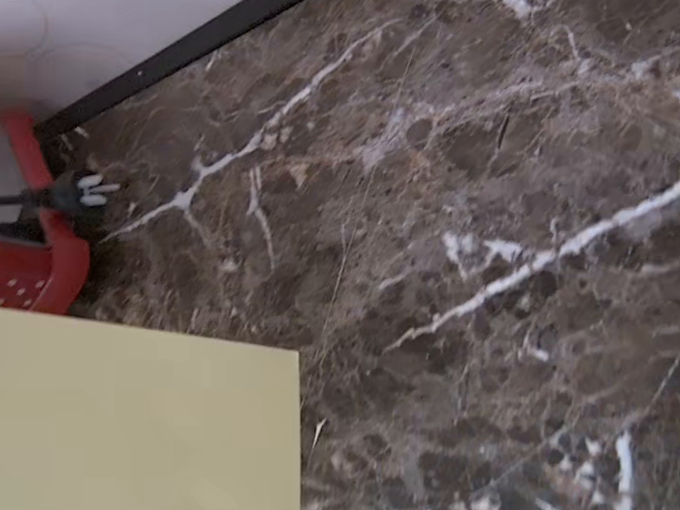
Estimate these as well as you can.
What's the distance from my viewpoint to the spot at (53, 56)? About 508 millimeters.
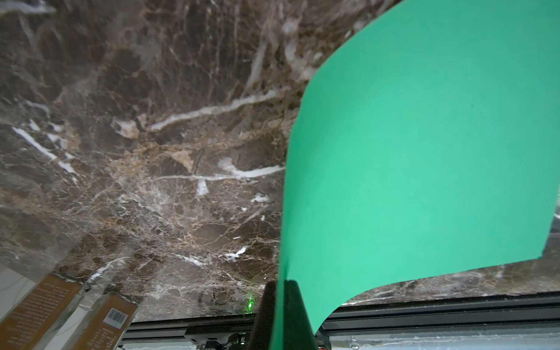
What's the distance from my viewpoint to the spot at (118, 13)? About 91 millimeters.
